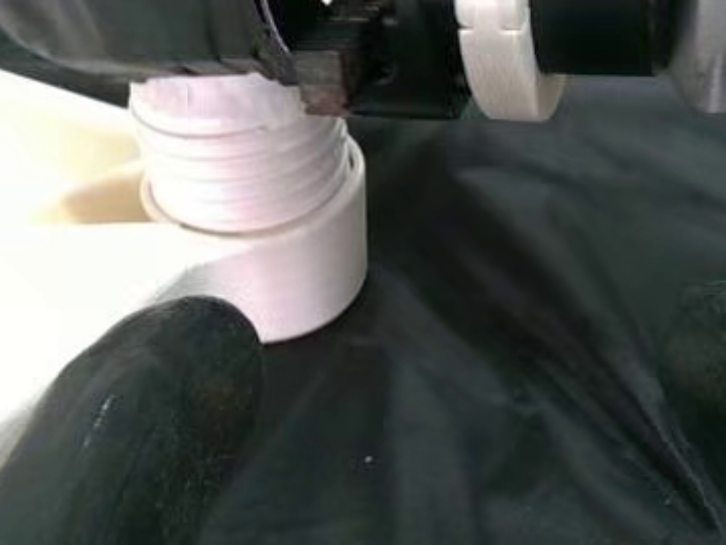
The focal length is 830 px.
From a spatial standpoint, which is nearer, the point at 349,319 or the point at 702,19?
the point at 702,19

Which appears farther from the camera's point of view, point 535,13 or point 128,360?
point 535,13

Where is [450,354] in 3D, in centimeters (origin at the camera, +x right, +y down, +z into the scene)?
(2.3, 2.1, 21.4)

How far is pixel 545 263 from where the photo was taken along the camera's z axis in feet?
0.787

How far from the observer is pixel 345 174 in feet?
0.662

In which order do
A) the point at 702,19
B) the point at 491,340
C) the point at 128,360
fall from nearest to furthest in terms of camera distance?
the point at 128,360 < the point at 702,19 < the point at 491,340

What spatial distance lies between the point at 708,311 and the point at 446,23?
2.25 inches

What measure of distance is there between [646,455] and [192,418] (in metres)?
0.143

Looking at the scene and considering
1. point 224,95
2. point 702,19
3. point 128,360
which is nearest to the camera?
point 128,360

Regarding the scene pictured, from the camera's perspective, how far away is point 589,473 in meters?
0.187

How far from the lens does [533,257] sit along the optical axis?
9.51 inches

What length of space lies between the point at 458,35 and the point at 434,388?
106mm

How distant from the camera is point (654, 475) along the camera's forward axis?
186 millimetres

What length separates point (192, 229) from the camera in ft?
0.607

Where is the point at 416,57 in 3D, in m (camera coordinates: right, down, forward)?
(0.008, -0.033, 0.126)

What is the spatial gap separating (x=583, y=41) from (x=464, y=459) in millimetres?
107

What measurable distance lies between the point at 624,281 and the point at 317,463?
102 millimetres

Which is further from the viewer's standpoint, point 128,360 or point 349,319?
point 349,319

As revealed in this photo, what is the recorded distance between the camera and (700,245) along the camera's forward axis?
0.782 ft

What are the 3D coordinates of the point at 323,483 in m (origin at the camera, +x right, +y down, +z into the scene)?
(-0.009, 0.048, 0.189)

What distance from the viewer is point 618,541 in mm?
175

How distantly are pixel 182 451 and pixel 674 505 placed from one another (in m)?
0.143

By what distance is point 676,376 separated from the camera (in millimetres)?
97
